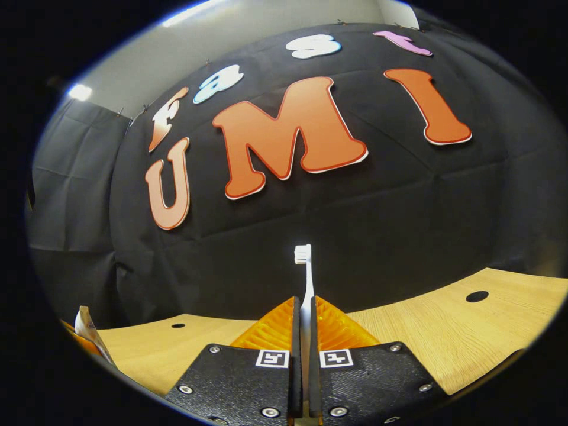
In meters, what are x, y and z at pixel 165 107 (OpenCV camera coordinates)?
(-0.558, -0.543, 0.604)

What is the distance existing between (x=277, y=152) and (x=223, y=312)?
0.530m

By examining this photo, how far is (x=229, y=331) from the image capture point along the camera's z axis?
380 millimetres

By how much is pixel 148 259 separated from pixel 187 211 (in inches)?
11.37

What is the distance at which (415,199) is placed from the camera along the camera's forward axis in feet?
1.073

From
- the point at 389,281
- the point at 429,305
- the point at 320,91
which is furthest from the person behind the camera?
the point at 320,91

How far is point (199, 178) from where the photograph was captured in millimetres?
496

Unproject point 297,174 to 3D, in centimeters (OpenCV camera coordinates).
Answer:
(2.8, -9.5, 40.8)

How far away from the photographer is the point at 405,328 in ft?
0.688

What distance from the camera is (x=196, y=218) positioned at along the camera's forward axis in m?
0.502

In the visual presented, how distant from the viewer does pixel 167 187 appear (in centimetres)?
54.7

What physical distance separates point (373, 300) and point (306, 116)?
508mm

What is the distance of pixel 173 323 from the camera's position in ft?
1.398

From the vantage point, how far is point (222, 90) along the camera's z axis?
1.612ft

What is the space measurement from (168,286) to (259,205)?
466 millimetres

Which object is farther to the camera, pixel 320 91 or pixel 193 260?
pixel 193 260

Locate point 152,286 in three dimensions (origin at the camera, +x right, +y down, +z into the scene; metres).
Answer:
(-0.464, 0.279, 0.489)

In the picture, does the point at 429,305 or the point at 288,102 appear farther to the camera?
the point at 288,102

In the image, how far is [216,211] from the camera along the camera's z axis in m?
0.478

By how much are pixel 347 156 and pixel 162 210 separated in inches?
23.24

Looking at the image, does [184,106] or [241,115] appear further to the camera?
[184,106]

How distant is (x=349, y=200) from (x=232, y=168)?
29.4cm

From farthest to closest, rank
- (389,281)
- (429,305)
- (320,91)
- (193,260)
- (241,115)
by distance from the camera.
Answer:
(193,260)
(241,115)
(320,91)
(389,281)
(429,305)
